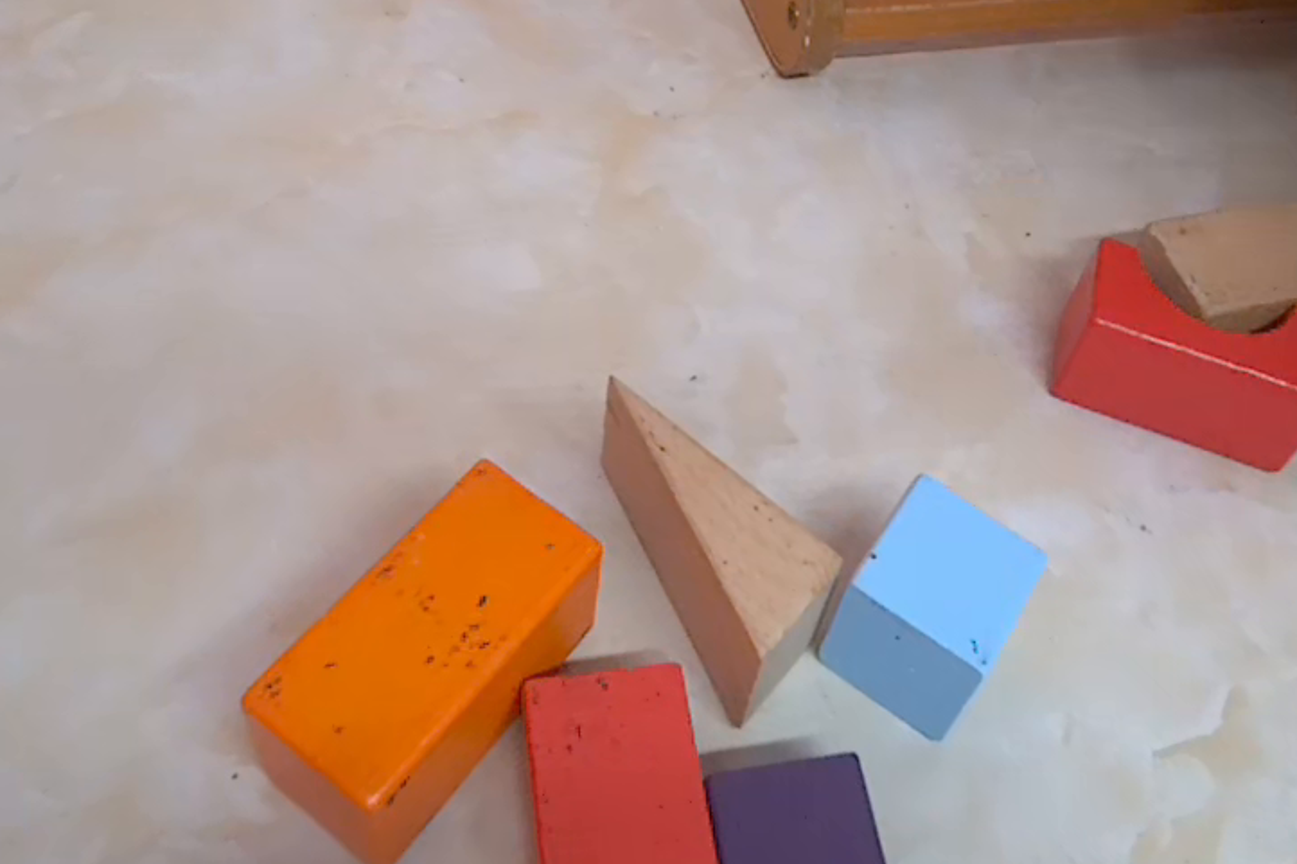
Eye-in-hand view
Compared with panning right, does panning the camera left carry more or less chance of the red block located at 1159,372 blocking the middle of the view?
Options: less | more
less
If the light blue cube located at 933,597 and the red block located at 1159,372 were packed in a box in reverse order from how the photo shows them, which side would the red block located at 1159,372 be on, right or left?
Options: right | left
left
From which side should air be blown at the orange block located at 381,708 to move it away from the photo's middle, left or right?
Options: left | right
right
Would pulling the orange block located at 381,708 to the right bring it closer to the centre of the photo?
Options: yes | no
yes
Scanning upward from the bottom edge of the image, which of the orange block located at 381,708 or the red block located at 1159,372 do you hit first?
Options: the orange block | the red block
the orange block
